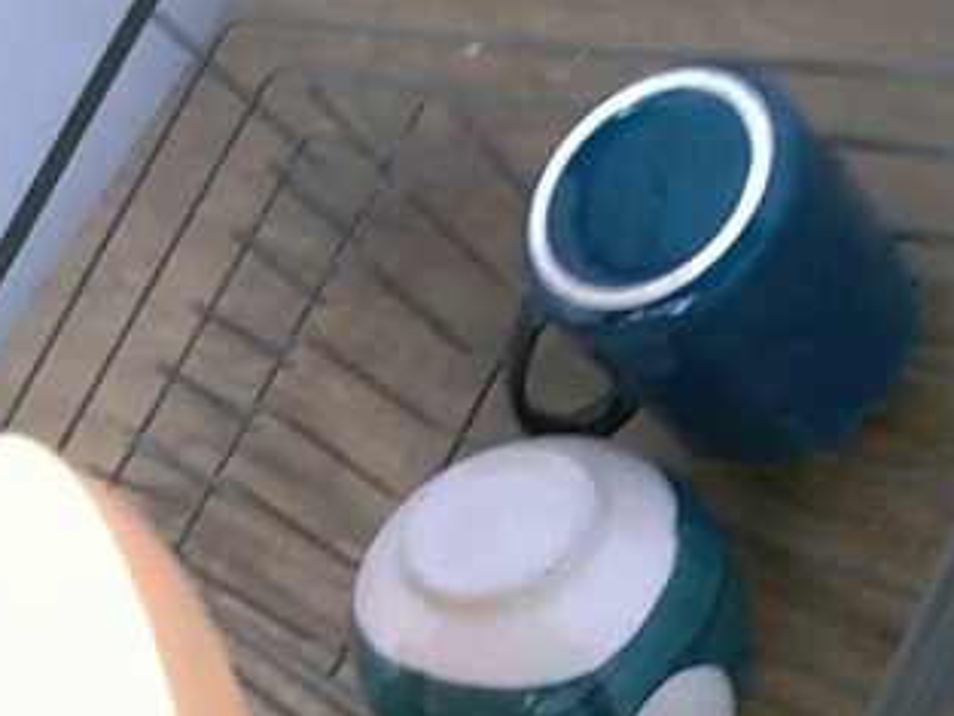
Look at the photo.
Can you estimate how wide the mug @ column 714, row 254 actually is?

11.1cm.

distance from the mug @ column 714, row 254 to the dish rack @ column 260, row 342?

29.8cm.

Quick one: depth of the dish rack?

55.2cm.

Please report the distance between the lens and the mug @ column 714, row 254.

28.9cm.

